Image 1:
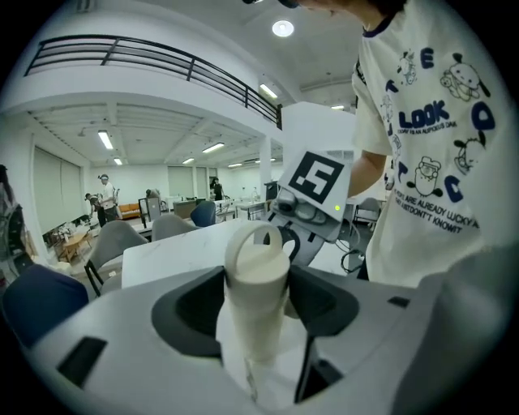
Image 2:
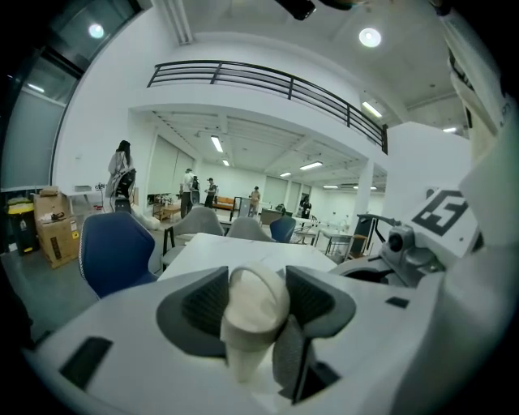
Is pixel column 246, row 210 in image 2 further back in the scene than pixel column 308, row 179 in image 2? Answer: No
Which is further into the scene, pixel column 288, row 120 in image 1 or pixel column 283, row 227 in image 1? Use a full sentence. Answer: Comparing pixel column 283, row 227 in image 1 and pixel column 288, row 120 in image 1, the more distant object is pixel column 288, row 120 in image 1.
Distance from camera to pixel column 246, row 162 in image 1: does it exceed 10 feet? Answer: Yes
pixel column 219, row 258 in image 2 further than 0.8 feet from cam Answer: Yes
